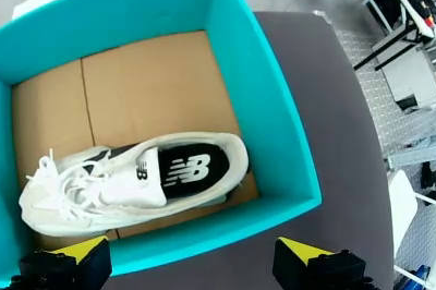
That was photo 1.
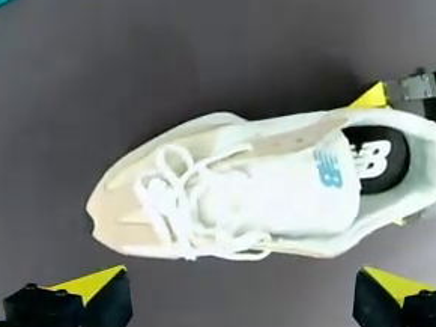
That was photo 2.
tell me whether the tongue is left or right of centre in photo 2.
Right
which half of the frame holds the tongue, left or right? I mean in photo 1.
Left
